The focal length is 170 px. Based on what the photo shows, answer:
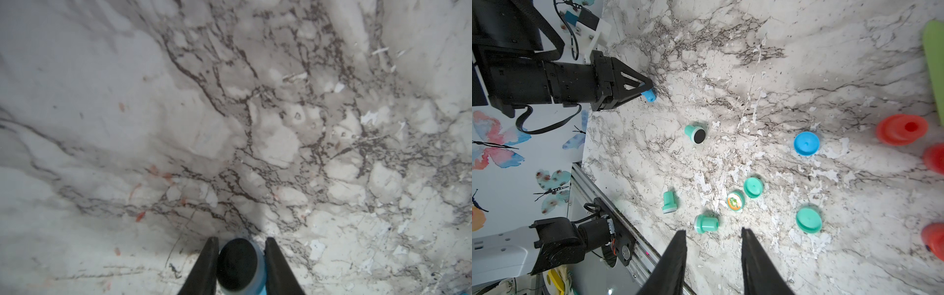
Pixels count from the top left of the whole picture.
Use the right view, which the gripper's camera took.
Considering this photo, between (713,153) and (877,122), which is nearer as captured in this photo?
(877,122)

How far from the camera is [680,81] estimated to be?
30.9 cm

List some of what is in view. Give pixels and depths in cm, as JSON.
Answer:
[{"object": "matching round blue plastic cap", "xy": [806, 143], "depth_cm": 19.4}]

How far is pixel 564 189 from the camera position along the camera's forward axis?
1.942 ft

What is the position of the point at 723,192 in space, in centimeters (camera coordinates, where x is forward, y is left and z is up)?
(25.8, -2.3, -6.7)

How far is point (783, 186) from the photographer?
0.210 metres

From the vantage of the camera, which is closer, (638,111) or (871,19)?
(871,19)

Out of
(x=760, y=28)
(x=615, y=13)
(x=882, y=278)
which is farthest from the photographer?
(x=615, y=13)

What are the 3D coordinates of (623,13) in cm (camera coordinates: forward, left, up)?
(41.6, 21.7, 31.3)

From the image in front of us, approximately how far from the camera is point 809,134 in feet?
0.622

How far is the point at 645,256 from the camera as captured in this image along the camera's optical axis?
0.361 m

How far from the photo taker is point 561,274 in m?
0.568

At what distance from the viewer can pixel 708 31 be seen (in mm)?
275

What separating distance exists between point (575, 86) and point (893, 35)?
1.225ft

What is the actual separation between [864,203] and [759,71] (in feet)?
0.605

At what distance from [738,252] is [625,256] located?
0.293 m

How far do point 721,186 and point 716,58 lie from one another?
0.189m

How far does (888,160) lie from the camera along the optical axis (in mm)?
159
